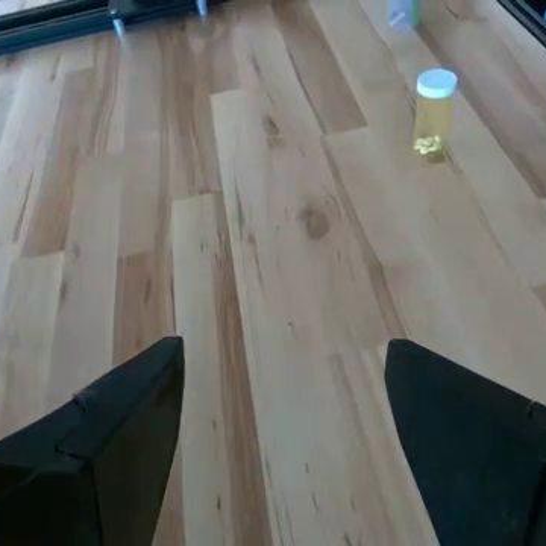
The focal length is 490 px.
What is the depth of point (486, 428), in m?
0.071
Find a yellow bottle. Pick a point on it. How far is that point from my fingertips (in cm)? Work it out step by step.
Where the fingertips would meet: pixel (295, 363), depth ≈ 11.0 cm
Yellow bottle: pixel (437, 81), depth ≈ 34.8 cm
Ahead = object depth - fingertip depth = 34.8 - 11.0 = 23.8 cm
Right of the fingertips ≈ 12.3 cm
Down from the fingertips ≈ -15.8 cm
Straight-line distance = sqrt(ahead^2 + right^2 + down^2) = sqrt(23.8^2 + 12.3^2 + (-15.8)^2) = 31.1 cm
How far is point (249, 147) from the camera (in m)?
0.435
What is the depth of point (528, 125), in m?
0.393
